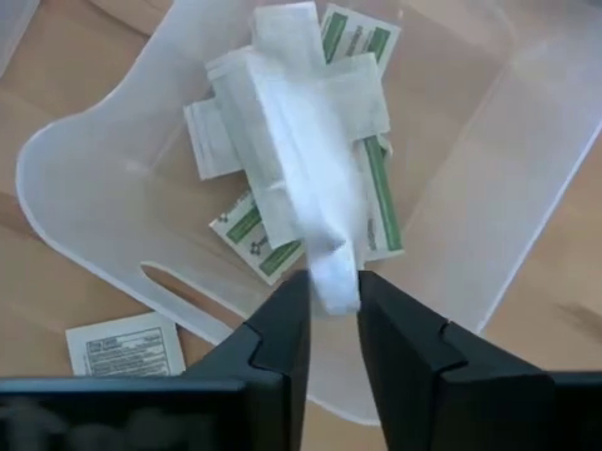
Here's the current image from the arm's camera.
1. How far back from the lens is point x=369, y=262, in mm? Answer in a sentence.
In camera coordinates, point x=369, y=262 has a depth of 197 mm.
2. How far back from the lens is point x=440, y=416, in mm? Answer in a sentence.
In camera coordinates, point x=440, y=416 has a depth of 61 mm.
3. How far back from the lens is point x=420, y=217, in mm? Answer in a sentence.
In camera coordinates, point x=420, y=217 has a depth of 200 mm.
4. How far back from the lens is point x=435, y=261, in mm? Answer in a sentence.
In camera coordinates, point x=435, y=261 has a depth of 202 mm.
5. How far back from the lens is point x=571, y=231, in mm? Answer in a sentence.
In camera coordinates, point x=571, y=231 has a depth of 208 mm.
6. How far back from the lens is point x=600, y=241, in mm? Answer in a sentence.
In camera coordinates, point x=600, y=241 has a depth of 209 mm.
